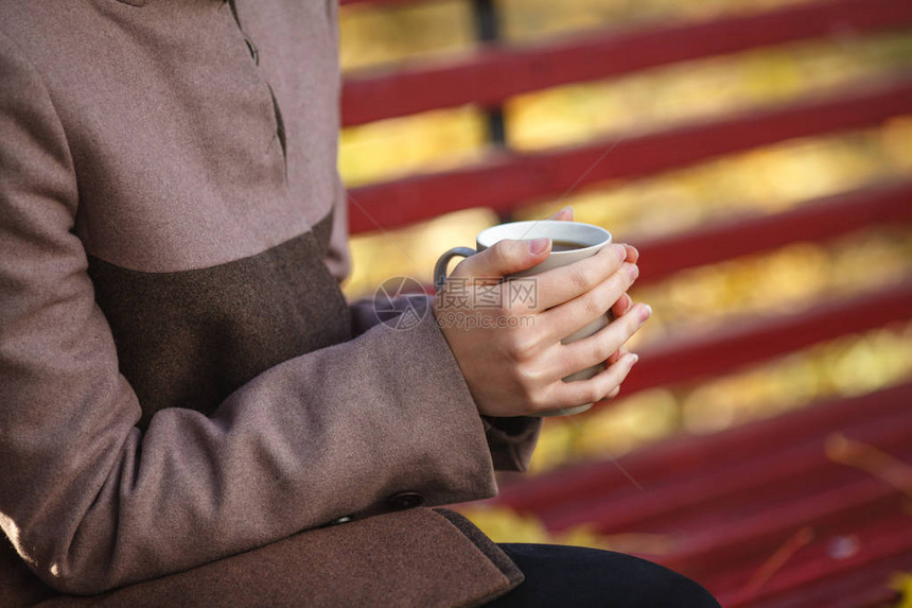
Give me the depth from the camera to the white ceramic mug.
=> 0.749 m
